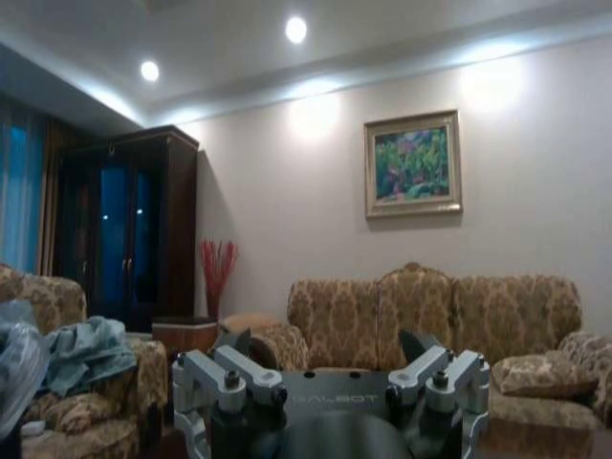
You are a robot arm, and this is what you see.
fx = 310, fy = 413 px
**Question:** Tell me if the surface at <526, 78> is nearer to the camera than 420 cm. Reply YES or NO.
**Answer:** YES

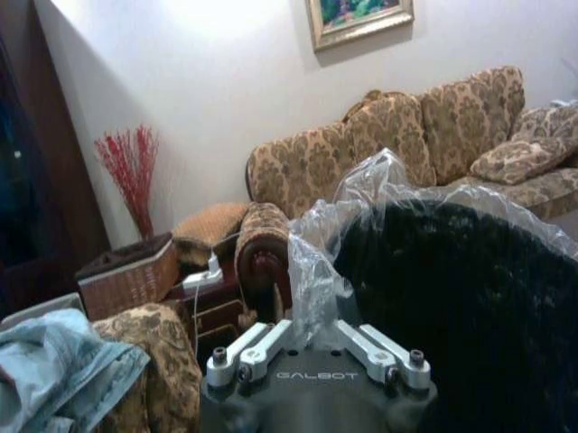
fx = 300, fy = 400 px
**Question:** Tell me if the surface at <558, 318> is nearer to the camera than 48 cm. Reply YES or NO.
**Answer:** YES

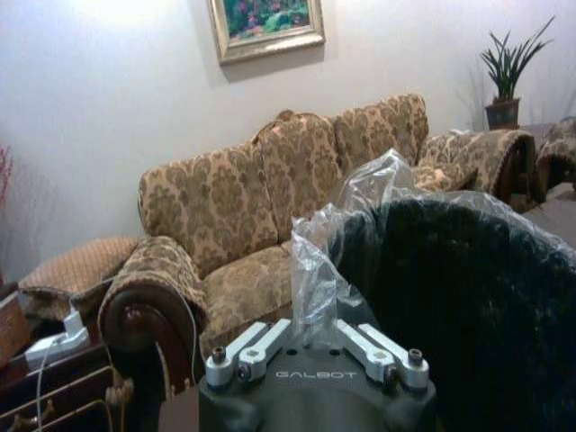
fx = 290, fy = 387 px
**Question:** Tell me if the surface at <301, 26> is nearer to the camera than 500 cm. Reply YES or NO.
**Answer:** YES

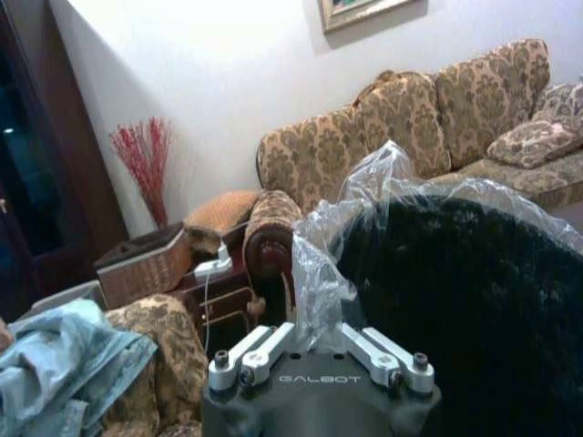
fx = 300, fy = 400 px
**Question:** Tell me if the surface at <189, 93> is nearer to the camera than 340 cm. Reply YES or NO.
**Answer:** YES

